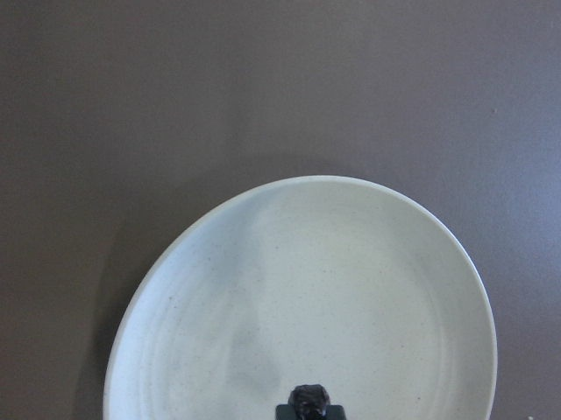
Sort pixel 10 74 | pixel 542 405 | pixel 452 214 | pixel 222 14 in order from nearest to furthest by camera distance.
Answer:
pixel 10 74 → pixel 222 14 → pixel 452 214 → pixel 542 405

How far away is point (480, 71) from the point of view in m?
0.249

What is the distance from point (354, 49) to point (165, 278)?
159 mm

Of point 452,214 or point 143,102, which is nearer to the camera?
point 143,102

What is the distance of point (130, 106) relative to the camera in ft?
0.649

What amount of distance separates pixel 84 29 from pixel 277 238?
0.137 meters

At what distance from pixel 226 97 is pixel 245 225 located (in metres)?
0.067

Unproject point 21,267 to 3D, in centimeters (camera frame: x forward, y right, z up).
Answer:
(18.8, -12.0, -2.5)

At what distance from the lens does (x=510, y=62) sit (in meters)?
0.254

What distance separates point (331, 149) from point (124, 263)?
123mm

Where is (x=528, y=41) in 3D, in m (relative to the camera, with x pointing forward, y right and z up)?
(0.258, 0.157, 0.109)

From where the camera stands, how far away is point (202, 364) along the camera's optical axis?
20.5cm

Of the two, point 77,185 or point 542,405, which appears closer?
point 77,185

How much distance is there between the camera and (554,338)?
0.884ft

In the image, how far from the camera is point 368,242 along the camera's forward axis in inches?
8.89

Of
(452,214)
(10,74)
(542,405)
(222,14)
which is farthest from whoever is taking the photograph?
(542,405)

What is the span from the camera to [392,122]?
0.235 meters

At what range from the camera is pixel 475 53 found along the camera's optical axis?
24.7cm

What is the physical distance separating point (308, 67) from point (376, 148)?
0.059 meters

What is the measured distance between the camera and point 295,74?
0.219m

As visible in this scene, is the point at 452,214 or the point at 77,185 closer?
the point at 77,185

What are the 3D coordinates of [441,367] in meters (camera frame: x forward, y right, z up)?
(0.235, 0.092, -0.089)

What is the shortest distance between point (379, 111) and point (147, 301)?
0.160 m
